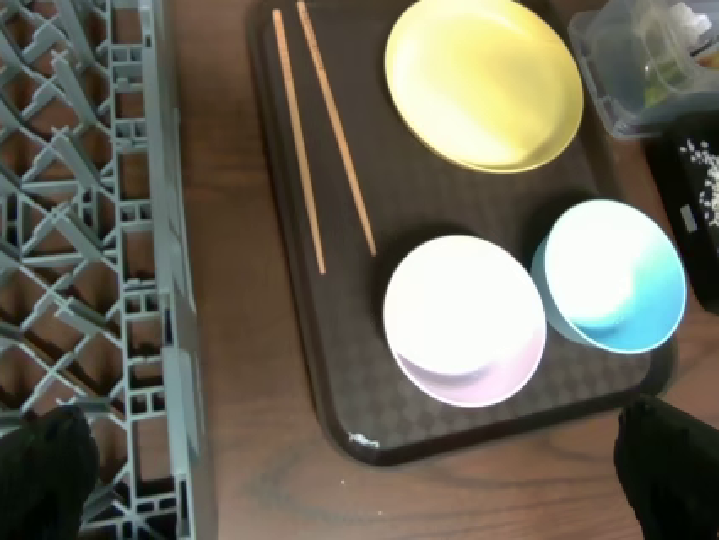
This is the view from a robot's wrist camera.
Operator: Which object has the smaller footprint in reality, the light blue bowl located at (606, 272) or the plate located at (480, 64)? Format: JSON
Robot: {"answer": "light blue bowl"}
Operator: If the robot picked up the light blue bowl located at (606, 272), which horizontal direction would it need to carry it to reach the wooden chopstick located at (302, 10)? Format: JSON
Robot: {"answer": "left"}
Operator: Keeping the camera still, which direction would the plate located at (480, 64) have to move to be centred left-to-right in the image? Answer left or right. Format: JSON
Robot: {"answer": "left"}
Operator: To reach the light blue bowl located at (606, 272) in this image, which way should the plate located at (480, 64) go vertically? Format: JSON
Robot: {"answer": "down"}
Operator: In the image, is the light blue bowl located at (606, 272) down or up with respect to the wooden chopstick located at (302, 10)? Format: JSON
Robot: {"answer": "down"}
